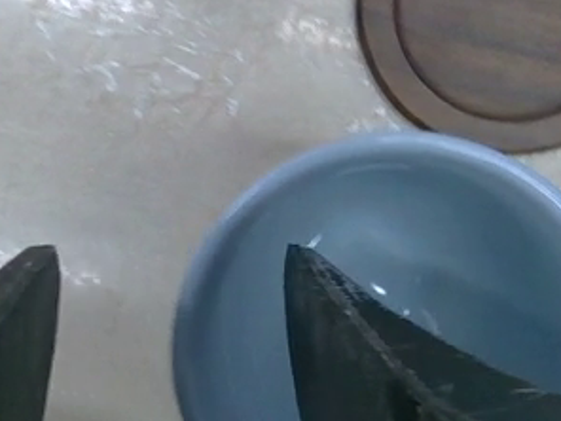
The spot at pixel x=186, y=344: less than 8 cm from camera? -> No.
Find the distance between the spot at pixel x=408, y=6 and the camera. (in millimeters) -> The camera is 224 mm from the spot at pixel x=408, y=6.
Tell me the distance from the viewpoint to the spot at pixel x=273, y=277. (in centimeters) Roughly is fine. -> About 17 cm.
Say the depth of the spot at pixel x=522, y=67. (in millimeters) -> The spot at pixel x=522, y=67 sits about 226 mm away.
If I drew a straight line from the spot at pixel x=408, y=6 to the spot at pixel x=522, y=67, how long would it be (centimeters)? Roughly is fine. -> Around 4 cm, point to point.
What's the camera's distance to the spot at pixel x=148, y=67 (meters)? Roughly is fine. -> Roughly 0.23 m from the viewpoint.
